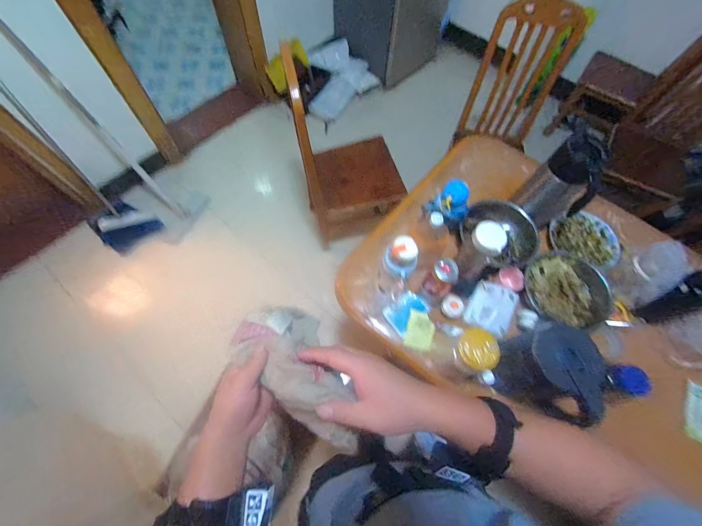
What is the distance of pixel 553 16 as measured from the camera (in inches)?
47.01

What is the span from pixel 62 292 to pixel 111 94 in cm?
104.6

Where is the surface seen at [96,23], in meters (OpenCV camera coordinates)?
(-1.076, -1.010, 1.308)

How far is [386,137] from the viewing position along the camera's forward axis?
108.32 inches

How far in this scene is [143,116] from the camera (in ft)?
5.423

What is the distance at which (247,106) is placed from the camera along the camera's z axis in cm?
218.0

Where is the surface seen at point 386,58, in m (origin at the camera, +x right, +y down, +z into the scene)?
(0.249, -1.449, 2.198)

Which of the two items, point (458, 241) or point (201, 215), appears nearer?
point (458, 241)

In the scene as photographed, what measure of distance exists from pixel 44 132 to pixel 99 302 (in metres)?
0.874

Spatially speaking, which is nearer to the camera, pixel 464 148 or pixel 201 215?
pixel 464 148

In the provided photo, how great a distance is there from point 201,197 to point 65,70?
72.6 centimetres

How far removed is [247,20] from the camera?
177.3 cm

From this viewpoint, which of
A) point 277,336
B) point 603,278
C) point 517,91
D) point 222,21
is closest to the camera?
point 277,336

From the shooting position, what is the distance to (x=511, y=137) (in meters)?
1.643

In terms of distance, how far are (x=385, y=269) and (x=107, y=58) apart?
165.8 centimetres

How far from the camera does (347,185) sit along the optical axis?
146.4 centimetres

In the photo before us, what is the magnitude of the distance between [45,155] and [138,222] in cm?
44.7

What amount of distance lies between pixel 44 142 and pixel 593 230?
215.1cm

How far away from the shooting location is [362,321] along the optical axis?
2.778 ft

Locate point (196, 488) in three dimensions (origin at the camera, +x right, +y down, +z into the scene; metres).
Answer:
(-0.173, 0.252, 0.346)

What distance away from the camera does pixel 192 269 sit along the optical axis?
1.859 m

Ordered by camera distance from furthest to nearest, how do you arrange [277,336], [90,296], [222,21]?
[222,21] > [90,296] > [277,336]

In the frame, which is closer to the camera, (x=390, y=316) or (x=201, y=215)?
(x=390, y=316)
